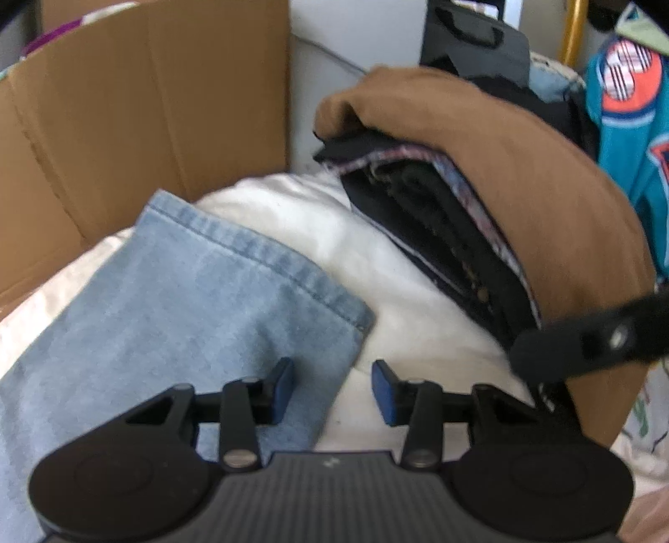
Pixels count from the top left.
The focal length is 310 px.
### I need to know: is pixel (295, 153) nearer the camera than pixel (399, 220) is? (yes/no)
No.

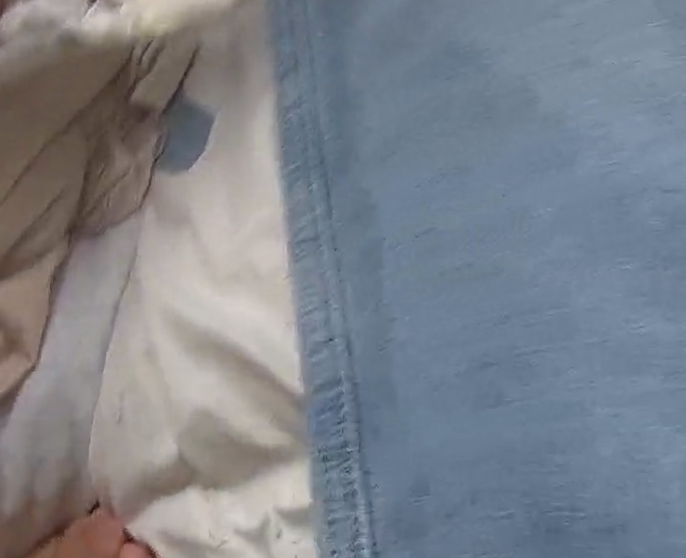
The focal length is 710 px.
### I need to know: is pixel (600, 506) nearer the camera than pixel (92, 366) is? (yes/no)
Yes.

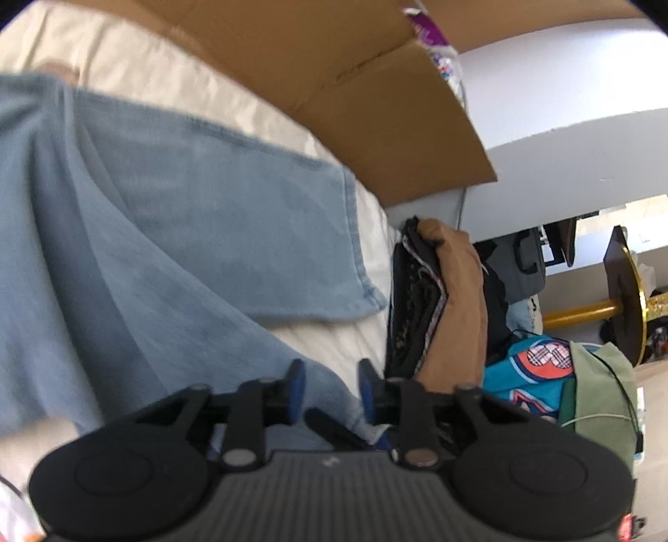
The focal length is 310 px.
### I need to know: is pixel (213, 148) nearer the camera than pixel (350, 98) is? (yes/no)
Yes.

